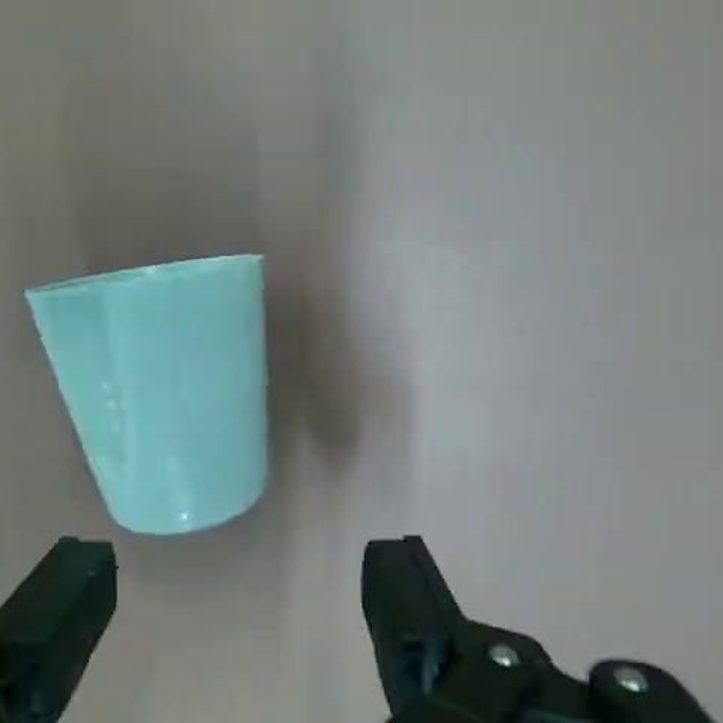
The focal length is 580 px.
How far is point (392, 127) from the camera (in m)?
0.216
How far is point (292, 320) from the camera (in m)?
0.228
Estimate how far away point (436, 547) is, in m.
0.236
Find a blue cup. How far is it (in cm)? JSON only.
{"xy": [157, 347], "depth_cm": 16.5}
